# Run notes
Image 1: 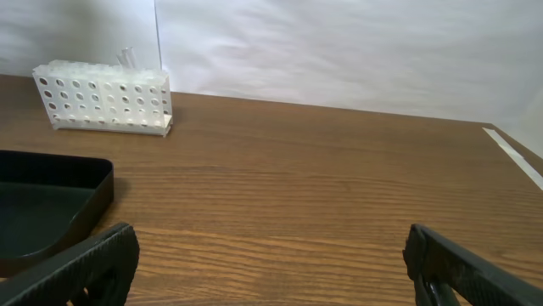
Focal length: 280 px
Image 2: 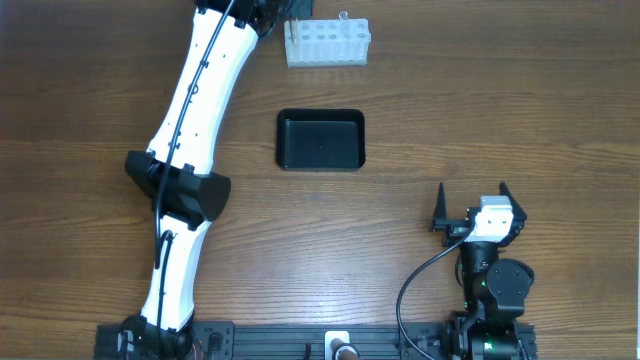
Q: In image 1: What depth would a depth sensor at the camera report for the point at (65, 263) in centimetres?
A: 7.1
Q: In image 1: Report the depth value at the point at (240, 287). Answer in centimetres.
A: 25.7
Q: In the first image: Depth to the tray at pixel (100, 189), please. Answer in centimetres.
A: 28.9
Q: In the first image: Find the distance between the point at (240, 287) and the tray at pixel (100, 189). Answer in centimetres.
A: 17.7
